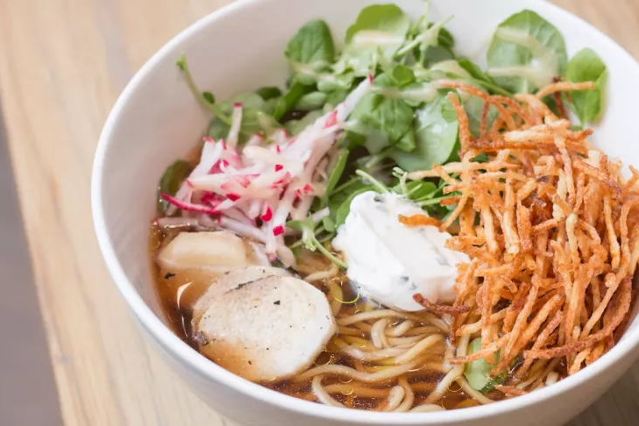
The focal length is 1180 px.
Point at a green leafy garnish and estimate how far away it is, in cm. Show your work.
Pixel: (526, 53)
Opposite edges: (500, 84), (551, 24)
Size in pixels = √((551 − 500)² + (84 − 24)²) = 79 px
True size ≈ 2.7 cm
Depth = focal length × true size ÷ size in pixels = 1180 × 2.7 ÷ 79 = 40.3 cm
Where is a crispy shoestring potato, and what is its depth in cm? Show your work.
Pixel: (542, 239)
Opposite edges: (531, 95), (550, 381)
Size in pixels = √((550 − 531)² + (381 − 95)²) = 287 px
True size ≈ 8.7 cm
Depth = focal length × true size ÷ size in pixels = 1180 × 8.7 ÷ 287 = 35.8 cm
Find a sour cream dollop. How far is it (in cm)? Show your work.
Pixel: (395, 252)
Opposite edges: (350, 214), (453, 300)
Size in pixels = √((453 − 350)² + (300 − 214)²) = 134 px
True size ≈ 4.3 cm
Depth = focal length × true size ÷ size in pixels = 1180 × 4.3 ÷ 134 = 37.9 cm
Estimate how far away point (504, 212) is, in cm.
36.1
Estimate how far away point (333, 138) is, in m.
0.41
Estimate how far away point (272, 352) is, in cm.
36.2
